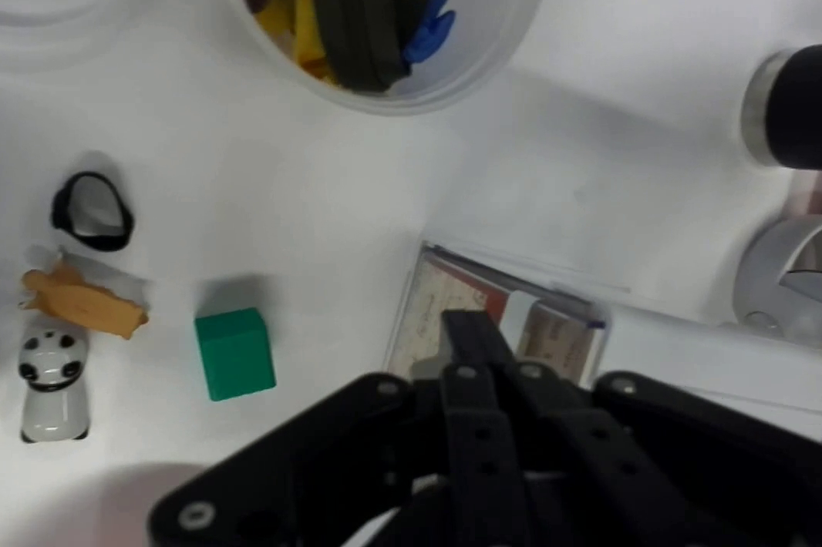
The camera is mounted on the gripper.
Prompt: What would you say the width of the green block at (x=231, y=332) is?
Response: about 2.9 cm

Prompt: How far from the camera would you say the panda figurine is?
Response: about 23.1 cm

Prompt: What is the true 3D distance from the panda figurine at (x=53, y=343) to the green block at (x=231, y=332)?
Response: about 7.1 cm

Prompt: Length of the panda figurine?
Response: about 5.2 cm

